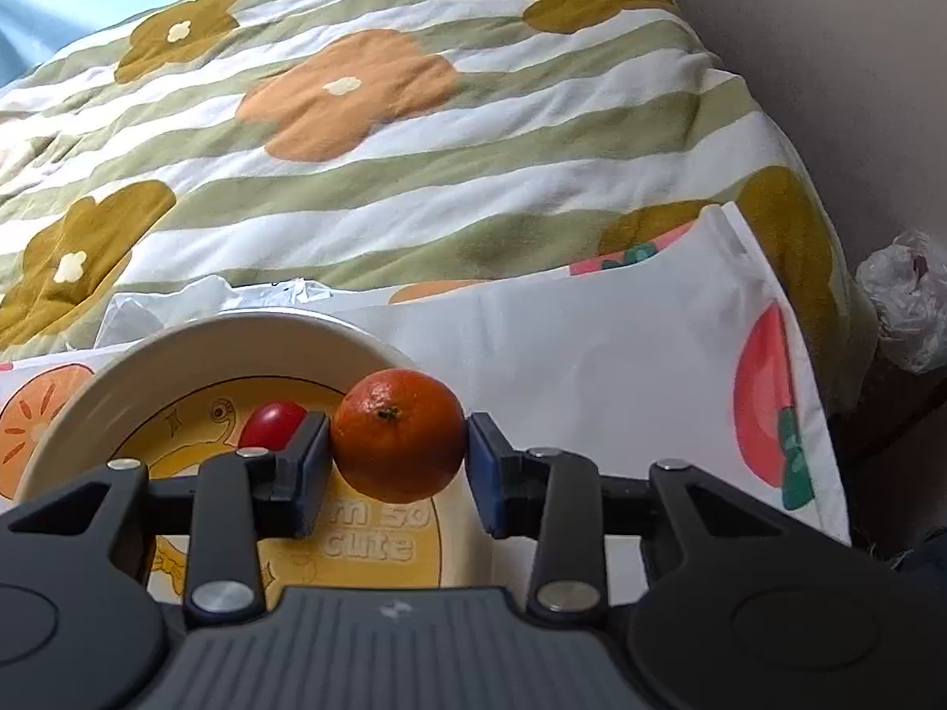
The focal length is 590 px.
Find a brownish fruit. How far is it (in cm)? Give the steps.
Pixel: (396, 430)
Endpoints: (331, 435), (465, 435)
Apparent size = 465 - 331 = 134 px
Actual size ≈ 3.1 cm
Distance from the camera = focal length * actual size / apparent size = 590 * 3.1 / 134 = 13.6 cm
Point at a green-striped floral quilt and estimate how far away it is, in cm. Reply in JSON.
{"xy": [471, 103], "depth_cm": 67.2}
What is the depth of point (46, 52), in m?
1.360
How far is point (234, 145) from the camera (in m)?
0.712
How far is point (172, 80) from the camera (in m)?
0.888
